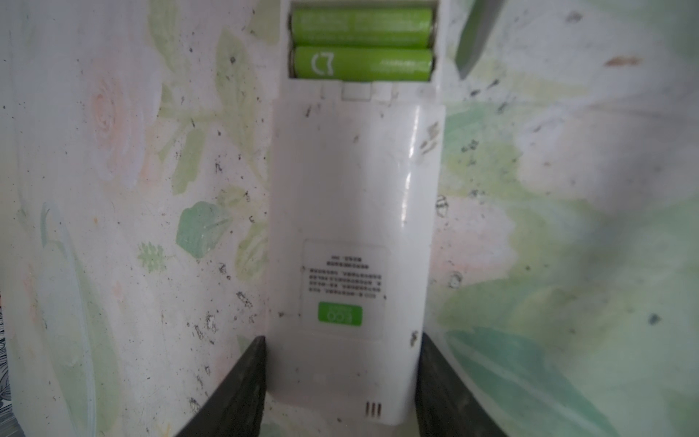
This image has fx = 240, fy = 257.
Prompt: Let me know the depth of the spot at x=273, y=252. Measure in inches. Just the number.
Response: 3.3

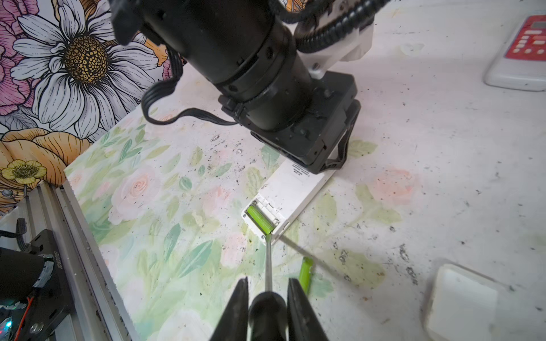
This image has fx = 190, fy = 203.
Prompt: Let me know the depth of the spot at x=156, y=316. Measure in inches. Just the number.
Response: 8.4

